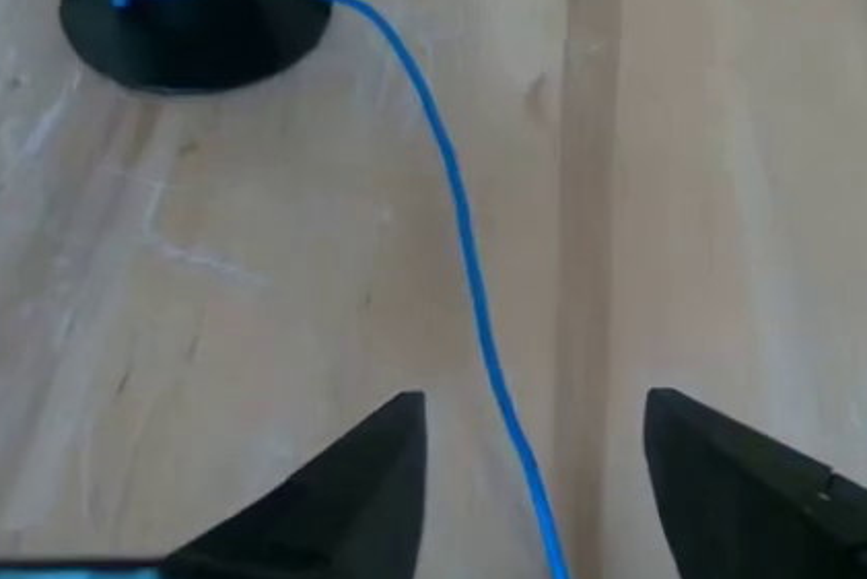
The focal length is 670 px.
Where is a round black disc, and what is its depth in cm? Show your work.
Location: (213, 40)
Opposite edges: (67, 35), (326, 23)
Apparent span = sqrt((326 - 67)^2 + (35 - 23)^2) = 259 px
Real span: about 5.8 cm
Distance = focal length * real span / apparent span = 670 * 5.8 / 259 = 15.0 cm
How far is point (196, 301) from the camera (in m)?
0.13
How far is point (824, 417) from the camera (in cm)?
13.1
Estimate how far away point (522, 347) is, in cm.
13.0
